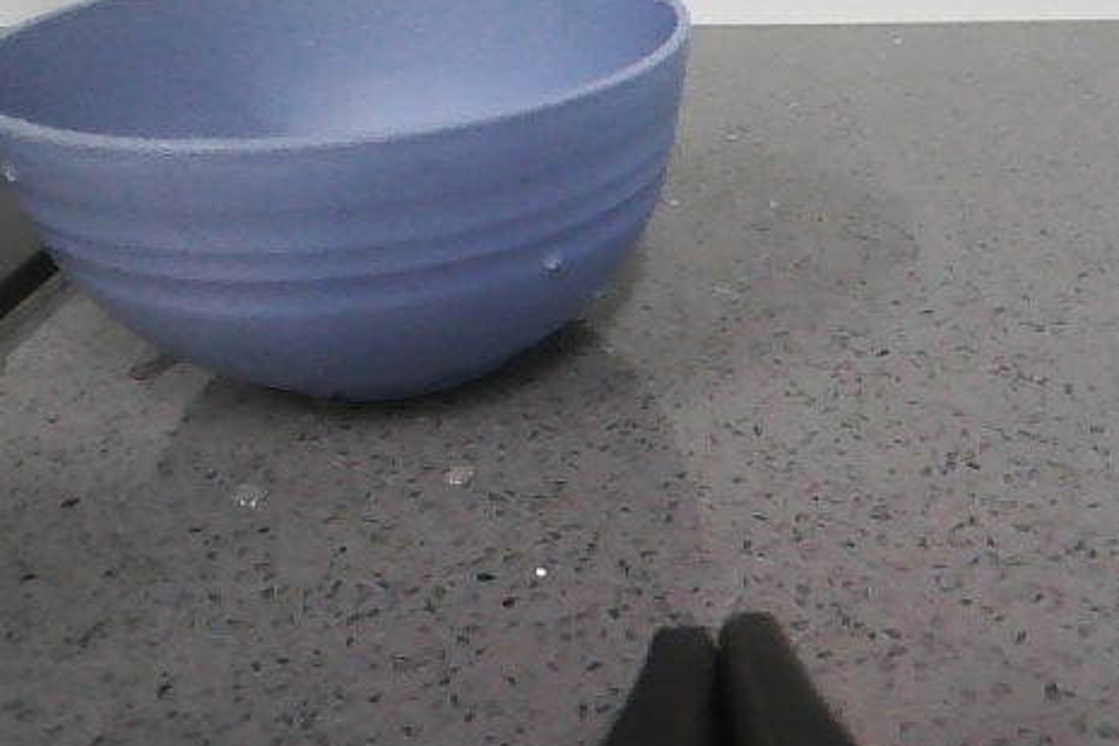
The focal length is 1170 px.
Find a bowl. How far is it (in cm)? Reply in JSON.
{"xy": [340, 164], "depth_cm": 19.5}
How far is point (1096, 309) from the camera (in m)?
0.298
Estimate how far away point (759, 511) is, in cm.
22.8
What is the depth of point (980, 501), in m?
0.230
